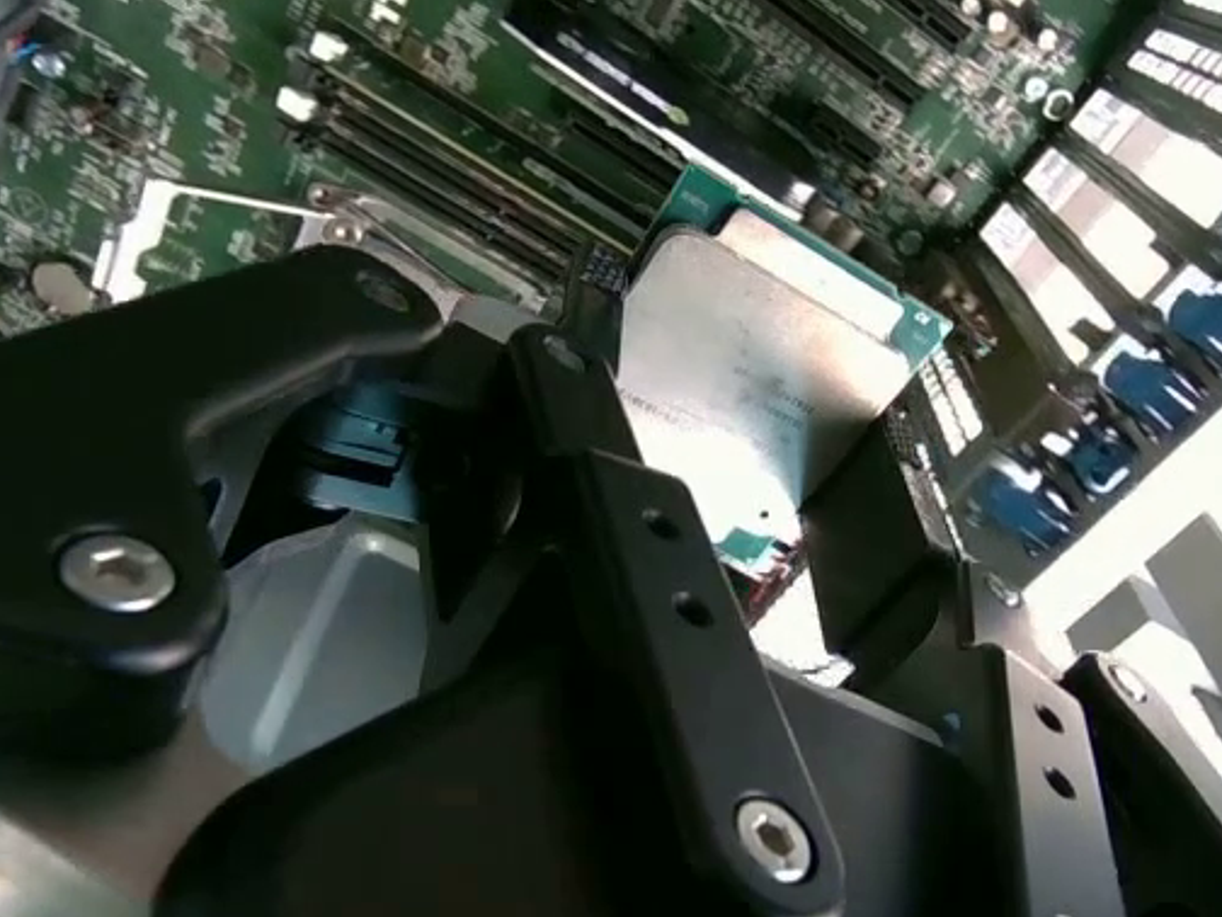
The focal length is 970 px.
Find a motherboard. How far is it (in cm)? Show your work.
Position in the image: (507, 115)
Endpoints: (8, 151), (1024, 151)
Span in the image = 1024 − 8 = 1016 px
True span ≈ 33.4 cm
Depth = focal length × true span / span in the image = 970 × 33.4 / 1016 = 31.9 cm
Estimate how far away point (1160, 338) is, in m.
0.224
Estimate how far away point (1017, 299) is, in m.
0.278
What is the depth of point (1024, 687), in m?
0.104
